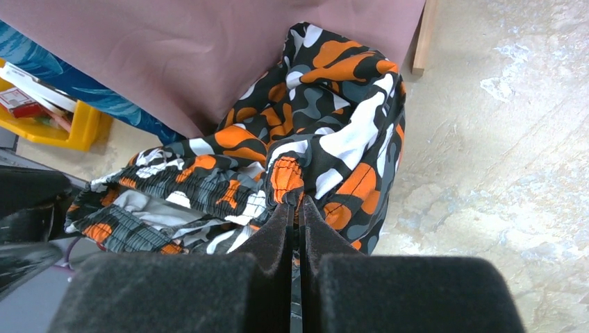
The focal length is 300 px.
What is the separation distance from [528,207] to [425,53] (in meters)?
0.188

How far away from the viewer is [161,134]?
0.951 ft

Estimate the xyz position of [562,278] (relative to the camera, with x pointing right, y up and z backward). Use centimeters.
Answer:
(25.3, -10.3, -28.7)

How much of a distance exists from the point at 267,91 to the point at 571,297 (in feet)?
1.149

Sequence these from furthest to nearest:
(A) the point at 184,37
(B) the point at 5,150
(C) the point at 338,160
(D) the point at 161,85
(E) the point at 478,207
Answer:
(B) the point at 5,150 > (E) the point at 478,207 > (D) the point at 161,85 > (A) the point at 184,37 > (C) the point at 338,160

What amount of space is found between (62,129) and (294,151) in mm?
533

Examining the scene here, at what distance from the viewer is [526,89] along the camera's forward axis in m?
0.302

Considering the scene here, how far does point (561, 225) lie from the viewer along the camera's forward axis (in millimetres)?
289

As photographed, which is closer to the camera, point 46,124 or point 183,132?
point 183,132

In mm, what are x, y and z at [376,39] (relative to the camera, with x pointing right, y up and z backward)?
(70, 121, -275)

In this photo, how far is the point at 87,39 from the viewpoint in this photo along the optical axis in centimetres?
16.5

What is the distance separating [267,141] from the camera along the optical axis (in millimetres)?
277

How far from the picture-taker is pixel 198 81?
0.244 m

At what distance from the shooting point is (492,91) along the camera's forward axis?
31.1 centimetres

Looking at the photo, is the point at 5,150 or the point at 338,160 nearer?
the point at 338,160

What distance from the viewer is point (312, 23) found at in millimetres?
273

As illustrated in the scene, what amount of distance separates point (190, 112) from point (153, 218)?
0.330 ft
